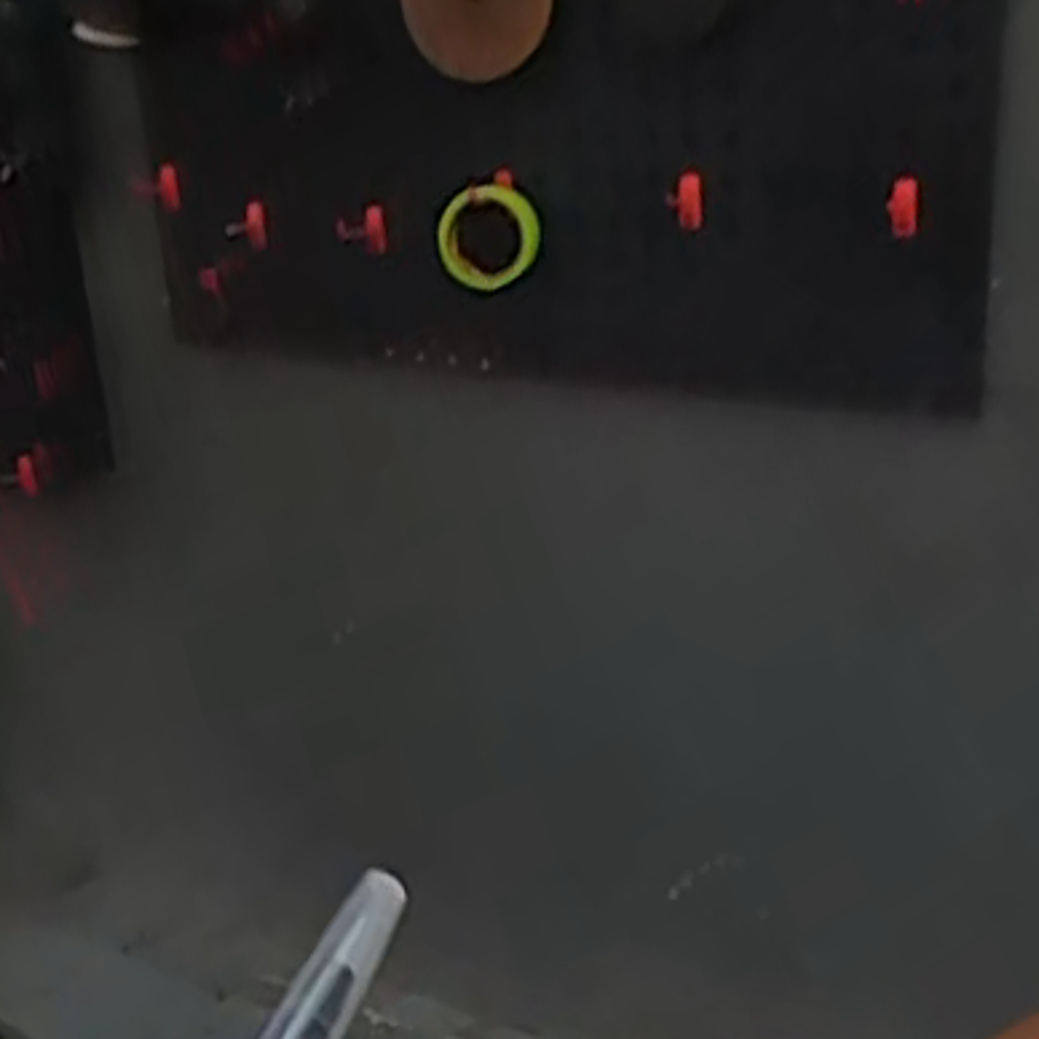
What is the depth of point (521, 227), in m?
1.565
